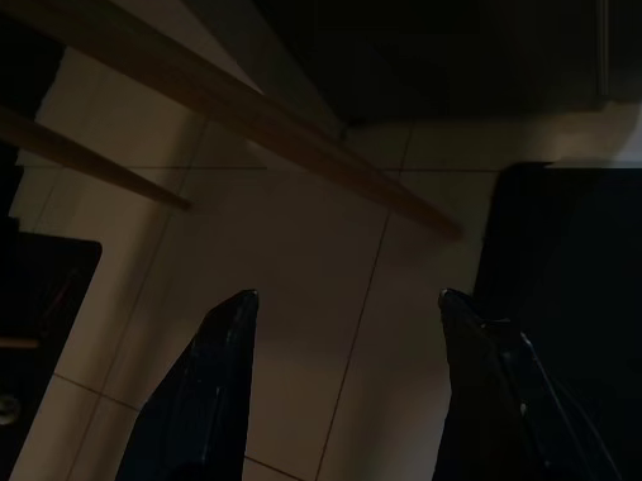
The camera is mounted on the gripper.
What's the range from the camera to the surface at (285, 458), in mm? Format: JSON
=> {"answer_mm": 871}
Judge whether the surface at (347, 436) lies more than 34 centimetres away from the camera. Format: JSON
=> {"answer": true}
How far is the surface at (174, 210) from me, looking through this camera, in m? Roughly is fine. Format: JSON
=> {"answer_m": 1.28}
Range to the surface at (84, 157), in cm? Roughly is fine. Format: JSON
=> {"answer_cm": 93}
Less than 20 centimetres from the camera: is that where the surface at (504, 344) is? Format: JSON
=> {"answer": true}
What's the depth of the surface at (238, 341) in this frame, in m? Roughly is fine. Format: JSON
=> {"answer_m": 0.09}
